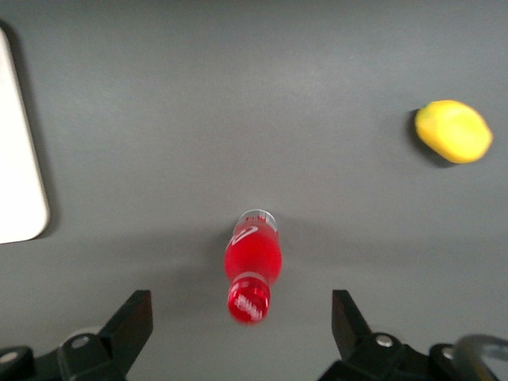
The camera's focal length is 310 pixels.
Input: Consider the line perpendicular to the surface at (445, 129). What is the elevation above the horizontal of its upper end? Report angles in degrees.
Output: 73 degrees
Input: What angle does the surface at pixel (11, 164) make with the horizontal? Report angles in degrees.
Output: 0 degrees
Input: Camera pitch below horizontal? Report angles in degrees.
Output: 84 degrees
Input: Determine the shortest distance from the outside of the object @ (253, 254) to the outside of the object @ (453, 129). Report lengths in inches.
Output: 7.2 inches
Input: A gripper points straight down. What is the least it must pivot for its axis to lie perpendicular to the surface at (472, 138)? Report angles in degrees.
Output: 5 degrees
